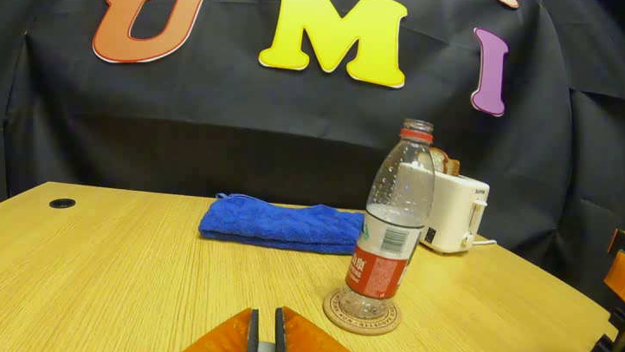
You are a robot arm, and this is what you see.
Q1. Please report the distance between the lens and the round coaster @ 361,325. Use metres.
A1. approximately 0.229 metres

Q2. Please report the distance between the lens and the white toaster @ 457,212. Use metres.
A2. approximately 0.443 metres

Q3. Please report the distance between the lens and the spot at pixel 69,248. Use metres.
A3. approximately 0.238 metres

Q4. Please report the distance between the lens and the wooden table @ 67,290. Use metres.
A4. approximately 0.164 metres

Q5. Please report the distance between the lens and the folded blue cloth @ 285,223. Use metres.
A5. approximately 0.428 metres

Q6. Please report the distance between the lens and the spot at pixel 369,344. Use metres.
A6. approximately 0.203 metres

